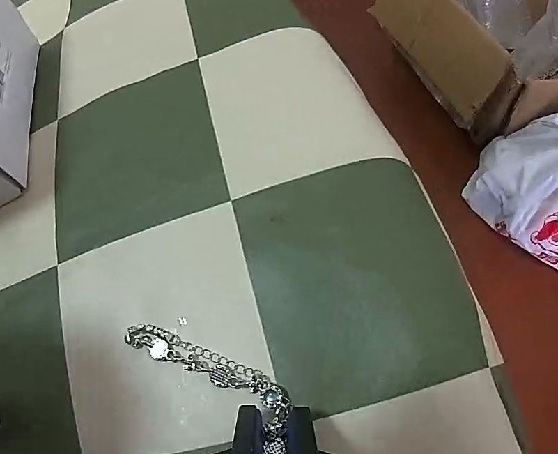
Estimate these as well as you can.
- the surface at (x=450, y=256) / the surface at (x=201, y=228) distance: 8.5 centimeters
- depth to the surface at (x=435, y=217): 14.2 centimeters
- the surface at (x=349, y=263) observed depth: 13.6 centimeters
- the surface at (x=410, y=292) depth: 13.0 centimeters
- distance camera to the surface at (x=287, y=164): 15.4 centimeters
